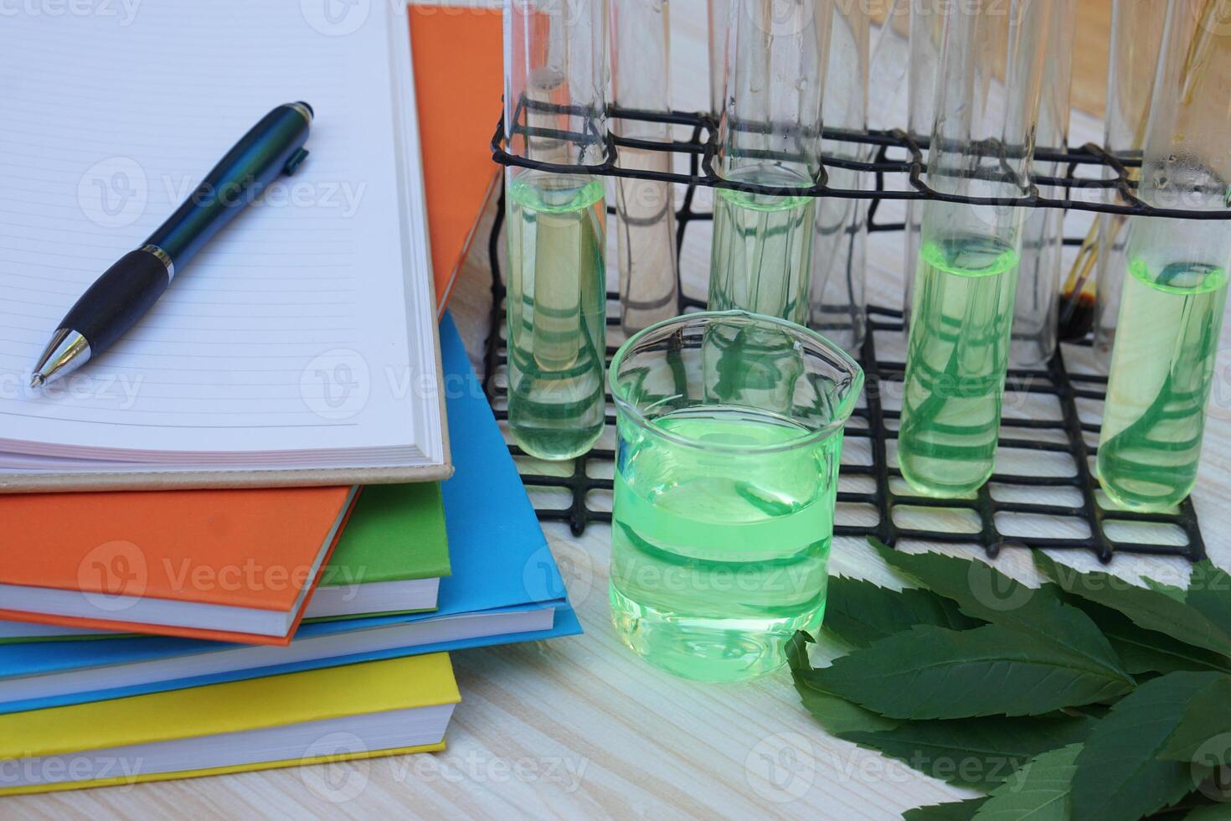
- need width of the glass beaker
(a) 2.0 in (b) 1.2 in
- a
- Find the true width of the pen.
- 0.4 in
- Quick question, how long is the glass beaker?
(a) 5.0 in (b) 2.3 in (c) 3.4 in
- c
- Please, the length of the green leaf at [968, 676]?
(a) 5.3 in (b) 2.8 in
- b
- Width of the black pen grip please.
- 0.5 in
